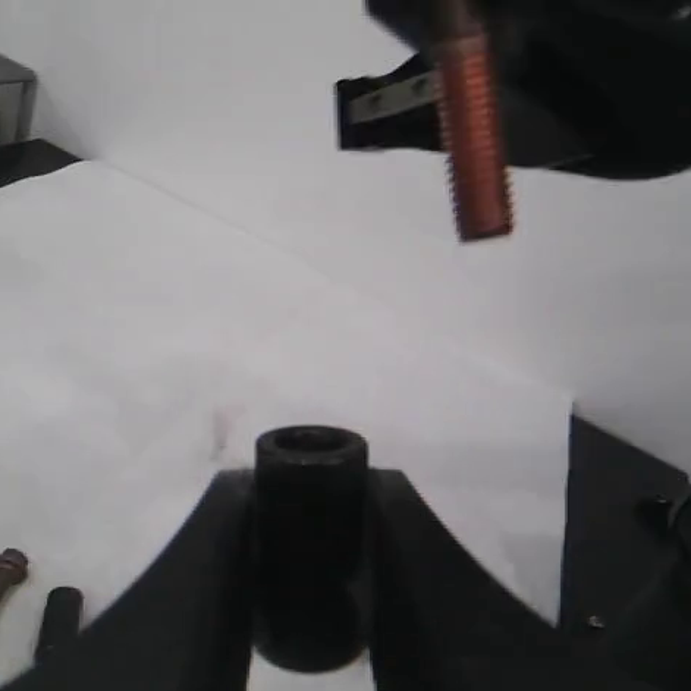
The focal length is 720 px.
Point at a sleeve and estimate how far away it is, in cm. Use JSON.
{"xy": [313, 486], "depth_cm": 10.1}
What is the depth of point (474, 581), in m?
0.082
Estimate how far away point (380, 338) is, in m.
0.732
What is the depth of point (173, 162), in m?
0.771
